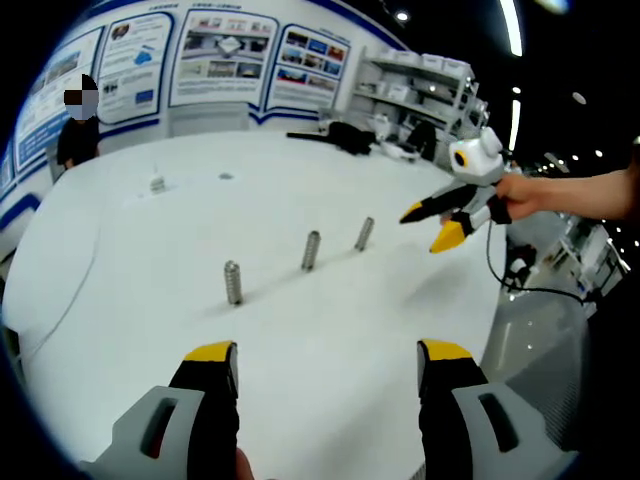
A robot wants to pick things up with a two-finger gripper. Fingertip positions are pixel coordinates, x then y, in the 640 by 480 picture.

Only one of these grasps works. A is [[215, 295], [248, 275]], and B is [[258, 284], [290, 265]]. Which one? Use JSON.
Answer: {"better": "A", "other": "misses"}

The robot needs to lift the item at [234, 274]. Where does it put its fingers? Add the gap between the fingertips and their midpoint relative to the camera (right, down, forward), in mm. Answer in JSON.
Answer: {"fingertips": [[211, 297], [254, 275]], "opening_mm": 53, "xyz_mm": [-90, 41, 196]}

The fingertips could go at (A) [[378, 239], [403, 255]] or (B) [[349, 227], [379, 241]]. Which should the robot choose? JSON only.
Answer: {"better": "B", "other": "misses"}

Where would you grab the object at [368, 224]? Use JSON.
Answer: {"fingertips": [[356, 228], [372, 241]]}

